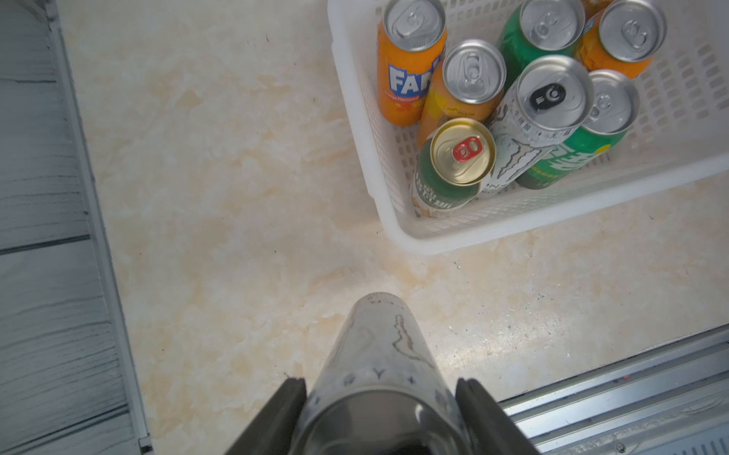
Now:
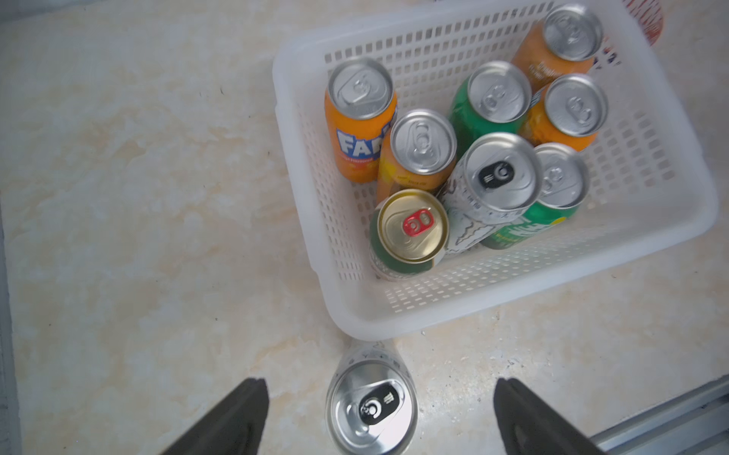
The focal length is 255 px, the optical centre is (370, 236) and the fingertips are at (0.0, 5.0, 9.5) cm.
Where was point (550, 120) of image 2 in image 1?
[603, 46]
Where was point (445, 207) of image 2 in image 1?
[493, 134]
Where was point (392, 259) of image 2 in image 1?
[443, 183]
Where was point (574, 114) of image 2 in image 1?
[629, 39]
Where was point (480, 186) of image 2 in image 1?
[532, 108]
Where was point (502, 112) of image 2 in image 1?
[553, 40]
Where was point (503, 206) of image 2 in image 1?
[553, 126]
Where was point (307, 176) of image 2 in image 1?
[362, 109]
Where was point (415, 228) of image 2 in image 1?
[465, 154]
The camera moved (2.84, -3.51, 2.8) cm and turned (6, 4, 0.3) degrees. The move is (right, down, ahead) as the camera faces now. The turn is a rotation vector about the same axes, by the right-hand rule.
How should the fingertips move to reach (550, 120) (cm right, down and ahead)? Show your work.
In image 1: (603, 46)
Lens distortion: small, but non-square pixels can throw off triangulation
Estimated depth ~ 20.9 cm
Right of the camera ~ 14.7 cm
Down from the camera ~ -9.0 cm
Offset = (right, down, depth) - fingertips = (14.7, -9.0, 20.9) - (0.0, 5.0, 9.5) = (14.7, -14.0, 11.4) cm
Between the fingers? no
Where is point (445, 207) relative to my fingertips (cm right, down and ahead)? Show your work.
In image 1: (493, 134)
Lens distortion: small, but non-square pixels can throw off triangulation
Estimated depth ~ 20.5 cm
Right of the camera = (x - centre x) * depth / focal length = (445 - 370) * 20.5 / 255 = 6.0 cm
Down from the camera = (y - centre y) * depth / focal length = (207 - 236) * 20.5 / 255 = -2.3 cm
Offset = (right, down, depth) - fingertips = (6.0, -2.3, 20.5) - (0.0, 5.0, 9.5) = (6.0, -7.3, 11.0) cm
Between the fingers? no
